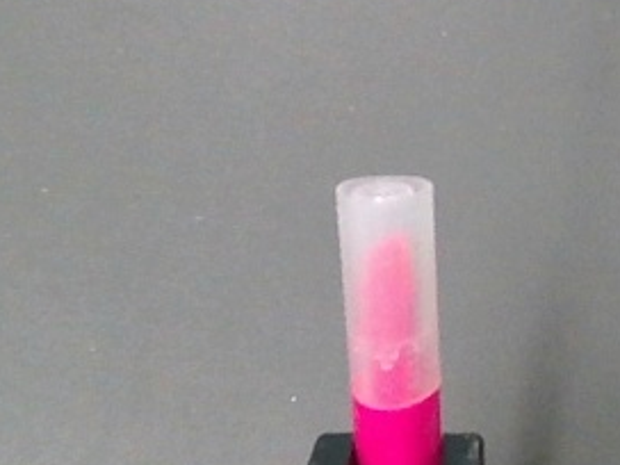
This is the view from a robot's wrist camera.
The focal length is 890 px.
range to the point at (110, 1):
16.8 inches
depth of the point at (286, 46):
16.3 inches
distance from the point at (532, 115) to the point at (286, 46):
4.7 inches
range the point at (495, 254) to the point at (286, 206):
3.6 inches
depth to the point at (495, 254):
14.8 inches
the point at (286, 206) range from camera:
15.2 inches
